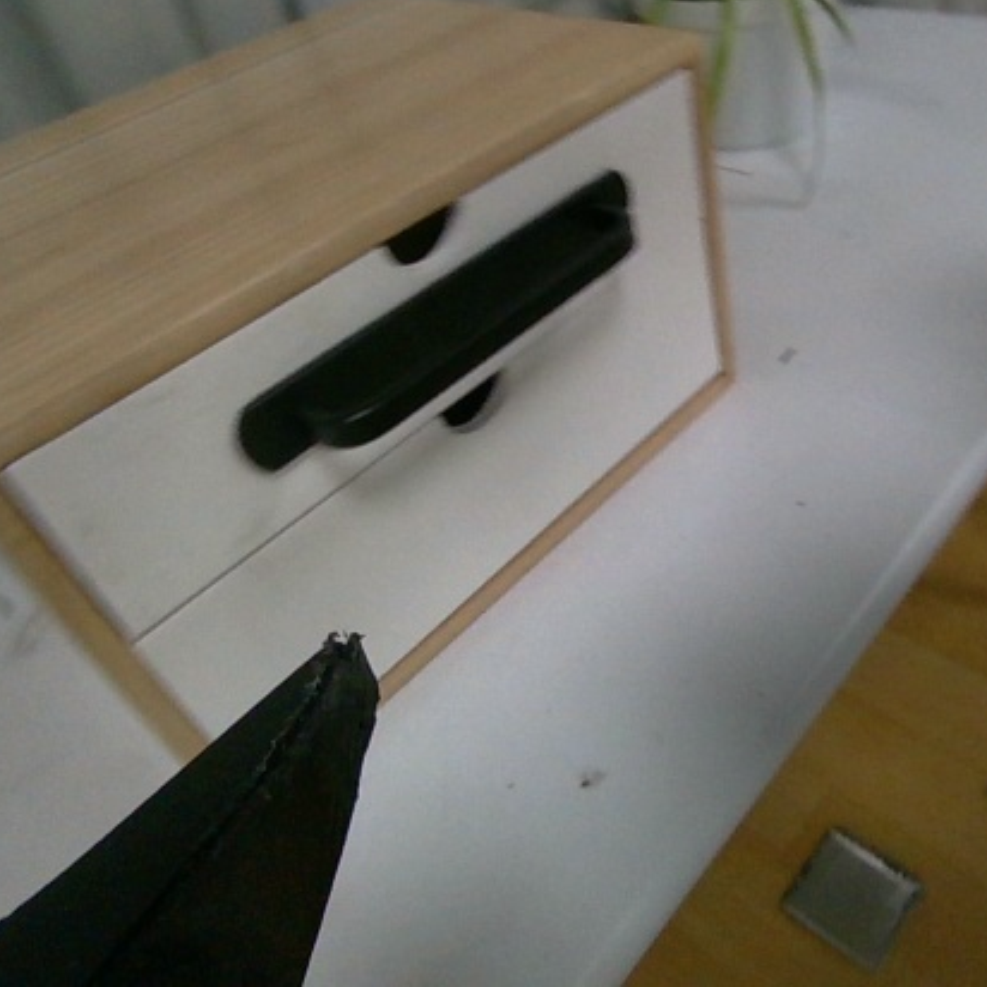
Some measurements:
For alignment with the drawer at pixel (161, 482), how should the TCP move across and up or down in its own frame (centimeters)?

You'd move 16.5 cm to the left and 10.2 cm down.

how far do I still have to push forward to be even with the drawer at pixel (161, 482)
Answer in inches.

Close to 7.2 in.

